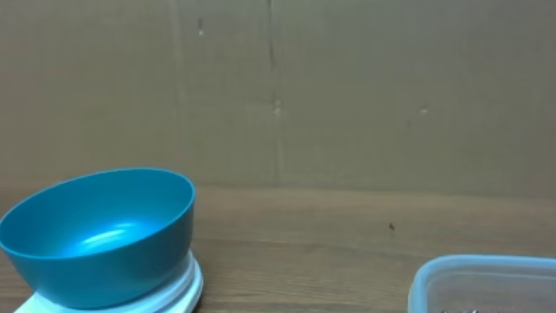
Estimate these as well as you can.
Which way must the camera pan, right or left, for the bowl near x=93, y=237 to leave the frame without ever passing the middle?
Right
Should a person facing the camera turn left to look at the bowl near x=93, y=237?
No
